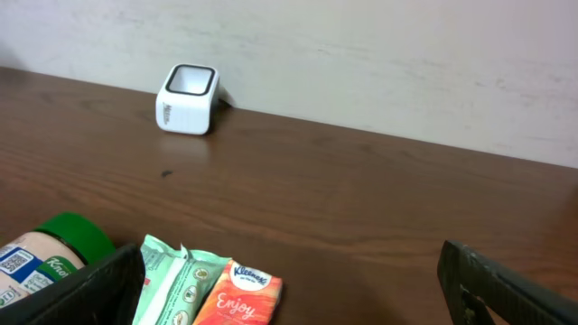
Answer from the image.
For a straight-on approach to the green-and-white package near (183, 271), shift the end effector 8.3 cm left and 10.7 cm down.
The axial distance from the jaws to the green-and-white package near (183, 271) is 10.4 cm.
